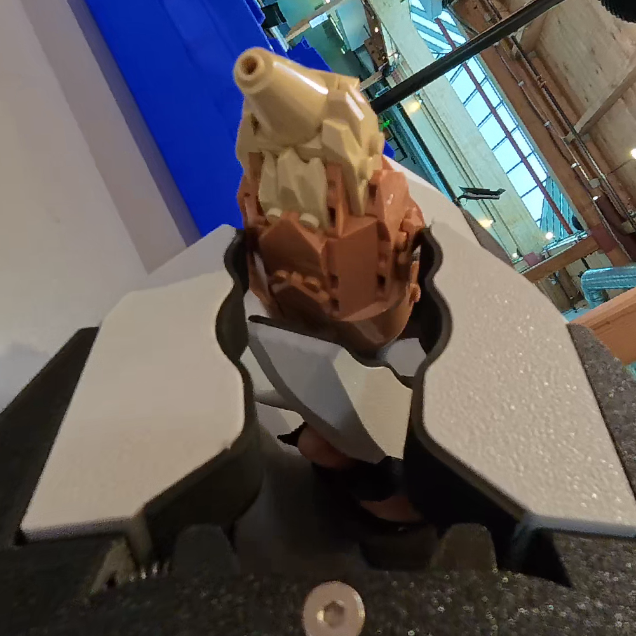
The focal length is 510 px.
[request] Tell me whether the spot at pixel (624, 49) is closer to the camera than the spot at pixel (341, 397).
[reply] Nope
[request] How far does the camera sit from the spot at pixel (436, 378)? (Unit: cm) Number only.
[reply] 8.2
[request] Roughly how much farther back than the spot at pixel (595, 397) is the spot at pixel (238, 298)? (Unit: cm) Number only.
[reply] 2.7
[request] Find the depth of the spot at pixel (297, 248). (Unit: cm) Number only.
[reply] 11.9
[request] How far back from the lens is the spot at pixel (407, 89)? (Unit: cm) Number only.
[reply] 152.8
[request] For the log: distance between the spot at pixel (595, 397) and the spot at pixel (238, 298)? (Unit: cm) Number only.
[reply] 6.6
